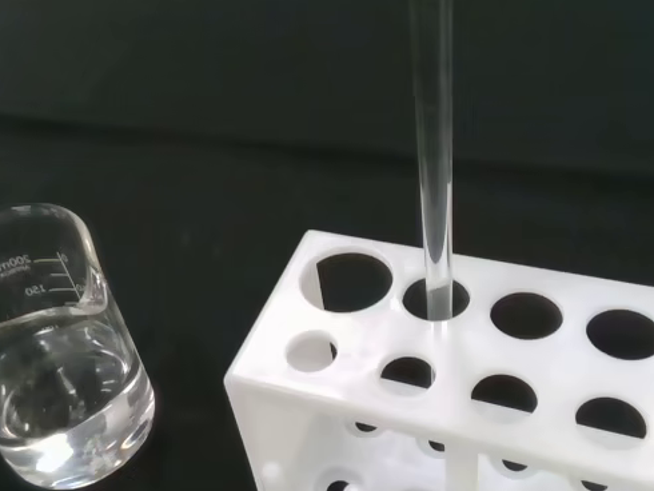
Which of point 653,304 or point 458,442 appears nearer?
point 458,442

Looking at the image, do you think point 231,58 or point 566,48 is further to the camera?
point 231,58

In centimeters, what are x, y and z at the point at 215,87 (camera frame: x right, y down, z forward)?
(-7.4, -10.5, 54.0)

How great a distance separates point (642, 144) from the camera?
447 mm

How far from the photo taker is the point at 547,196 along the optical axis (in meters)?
0.425

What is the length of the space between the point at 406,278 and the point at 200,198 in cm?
21.1

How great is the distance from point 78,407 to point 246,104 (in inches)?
10.25

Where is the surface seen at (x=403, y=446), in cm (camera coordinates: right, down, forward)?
(3.0, 7.9, 32.1)

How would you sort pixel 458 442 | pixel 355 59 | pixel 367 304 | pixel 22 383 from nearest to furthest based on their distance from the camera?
pixel 458 442 → pixel 22 383 → pixel 367 304 → pixel 355 59

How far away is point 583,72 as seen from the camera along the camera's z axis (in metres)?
0.505

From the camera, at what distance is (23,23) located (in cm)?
64.2

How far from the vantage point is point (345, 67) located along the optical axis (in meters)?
0.541

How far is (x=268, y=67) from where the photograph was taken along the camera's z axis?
21.70 inches

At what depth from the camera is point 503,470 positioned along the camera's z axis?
0.308m

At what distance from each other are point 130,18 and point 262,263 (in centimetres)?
30.8

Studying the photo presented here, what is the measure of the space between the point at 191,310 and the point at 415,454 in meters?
0.135

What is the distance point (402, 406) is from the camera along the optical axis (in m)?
0.234

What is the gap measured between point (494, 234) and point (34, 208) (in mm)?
219

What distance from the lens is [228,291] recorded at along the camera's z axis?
0.399 m

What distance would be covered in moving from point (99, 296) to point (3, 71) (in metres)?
0.374

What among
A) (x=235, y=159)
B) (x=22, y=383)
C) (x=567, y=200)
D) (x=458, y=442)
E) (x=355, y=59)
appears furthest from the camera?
(x=355, y=59)

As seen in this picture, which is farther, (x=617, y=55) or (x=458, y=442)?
(x=617, y=55)

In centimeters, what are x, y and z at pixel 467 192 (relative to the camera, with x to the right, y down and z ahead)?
(7.5, -2.8, 43.4)
